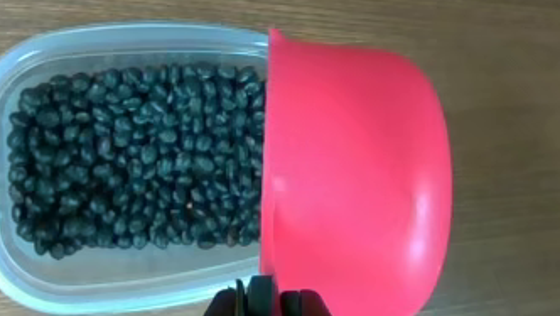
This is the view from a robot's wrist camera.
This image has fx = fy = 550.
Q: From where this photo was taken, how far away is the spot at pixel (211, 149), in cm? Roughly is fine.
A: 28 cm
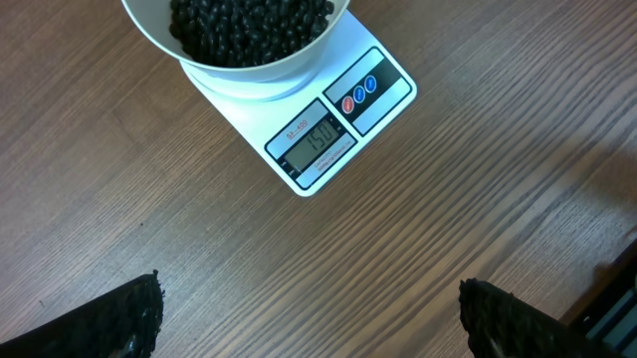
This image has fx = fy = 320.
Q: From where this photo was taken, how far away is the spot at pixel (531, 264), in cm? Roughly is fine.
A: 31 cm
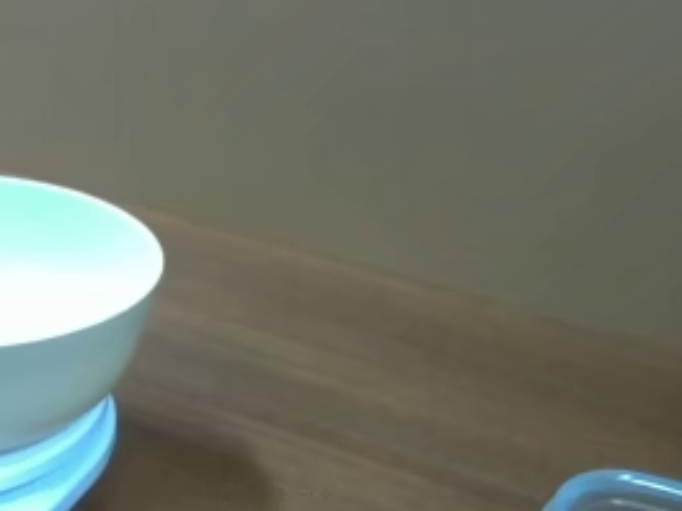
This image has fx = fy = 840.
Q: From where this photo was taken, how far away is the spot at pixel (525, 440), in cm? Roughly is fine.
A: 47 cm
